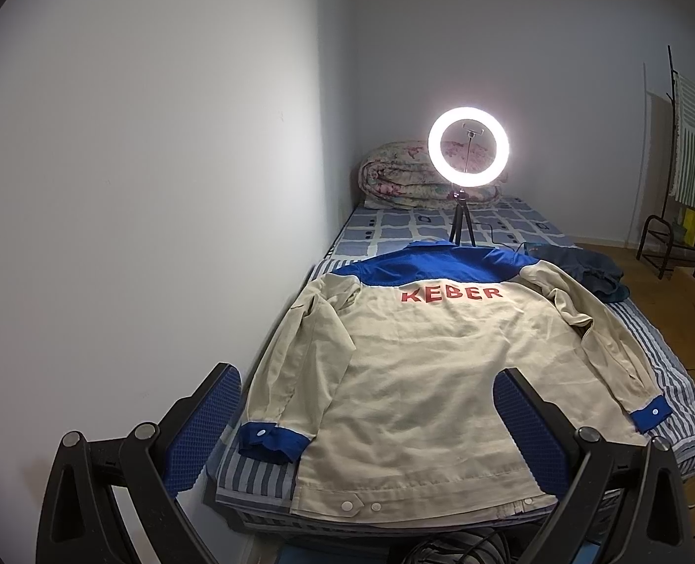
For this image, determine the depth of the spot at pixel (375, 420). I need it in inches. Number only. 16.9
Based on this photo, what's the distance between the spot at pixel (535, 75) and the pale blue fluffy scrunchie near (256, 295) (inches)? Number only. No pale blue fluffy scrunchie in this image
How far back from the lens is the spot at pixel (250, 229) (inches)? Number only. 21.6
